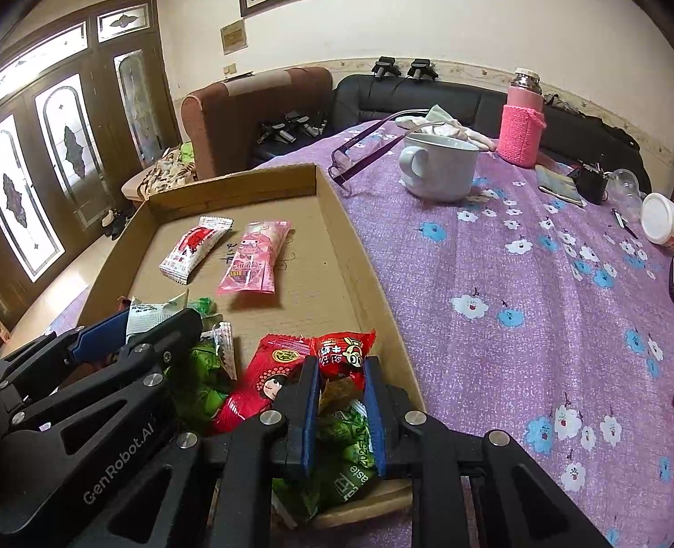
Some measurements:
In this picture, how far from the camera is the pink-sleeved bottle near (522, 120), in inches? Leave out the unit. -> 13.4
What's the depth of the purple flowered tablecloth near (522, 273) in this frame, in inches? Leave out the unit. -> 7.6
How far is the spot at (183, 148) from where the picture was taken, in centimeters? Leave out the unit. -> 188.3
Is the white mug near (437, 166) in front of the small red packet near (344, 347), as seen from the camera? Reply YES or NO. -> NO.
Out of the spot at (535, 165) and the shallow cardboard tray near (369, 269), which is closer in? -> shallow cardboard tray near (369, 269)
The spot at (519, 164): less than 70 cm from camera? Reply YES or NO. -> YES.
